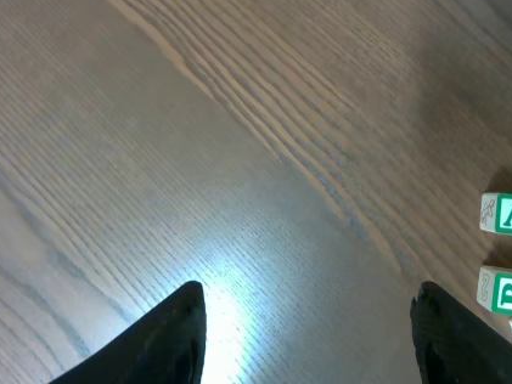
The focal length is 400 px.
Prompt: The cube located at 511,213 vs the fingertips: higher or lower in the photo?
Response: higher

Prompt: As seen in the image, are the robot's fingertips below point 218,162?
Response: yes

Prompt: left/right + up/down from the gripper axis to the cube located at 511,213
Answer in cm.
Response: 15.5 centimeters right, then 9.0 centimeters down

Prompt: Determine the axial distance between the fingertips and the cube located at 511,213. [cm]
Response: 18.0 centimeters

